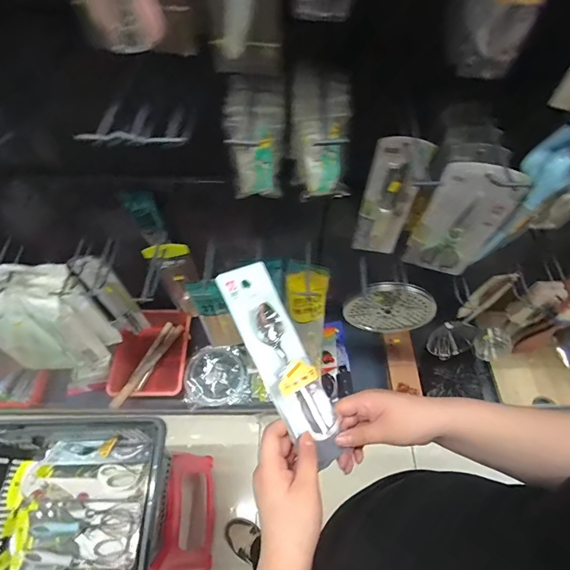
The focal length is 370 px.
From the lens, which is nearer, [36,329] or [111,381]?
[36,329]

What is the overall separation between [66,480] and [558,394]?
1.52 m

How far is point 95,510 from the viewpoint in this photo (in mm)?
766

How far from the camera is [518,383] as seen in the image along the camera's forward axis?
1.26m

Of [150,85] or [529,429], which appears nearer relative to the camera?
[529,429]

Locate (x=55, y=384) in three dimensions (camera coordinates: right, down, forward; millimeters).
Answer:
(-832, 367, 1340)

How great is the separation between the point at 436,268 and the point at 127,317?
81.0cm

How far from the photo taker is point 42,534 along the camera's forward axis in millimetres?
744

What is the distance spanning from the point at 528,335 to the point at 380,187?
2.384 ft

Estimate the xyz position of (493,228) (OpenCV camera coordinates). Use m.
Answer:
(0.359, -0.095, 0.623)

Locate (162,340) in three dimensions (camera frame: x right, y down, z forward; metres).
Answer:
(-0.458, 0.213, 1.385)

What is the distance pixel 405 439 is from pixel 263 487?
16.5 cm

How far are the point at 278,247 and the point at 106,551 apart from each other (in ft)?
3.09

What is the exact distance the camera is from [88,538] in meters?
0.74

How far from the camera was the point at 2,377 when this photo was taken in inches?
50.15

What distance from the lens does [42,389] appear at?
1.31 meters

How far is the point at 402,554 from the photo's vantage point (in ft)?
1.14

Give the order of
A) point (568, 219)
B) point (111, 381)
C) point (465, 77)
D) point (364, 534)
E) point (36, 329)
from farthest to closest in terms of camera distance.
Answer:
point (111, 381), point (36, 329), point (568, 219), point (465, 77), point (364, 534)

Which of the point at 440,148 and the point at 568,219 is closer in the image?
the point at 440,148

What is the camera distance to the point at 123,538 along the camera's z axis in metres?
0.74

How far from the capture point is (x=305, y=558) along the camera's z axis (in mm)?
329

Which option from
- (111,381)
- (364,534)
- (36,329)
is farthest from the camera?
(111,381)

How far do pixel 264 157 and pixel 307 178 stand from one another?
0.08 metres
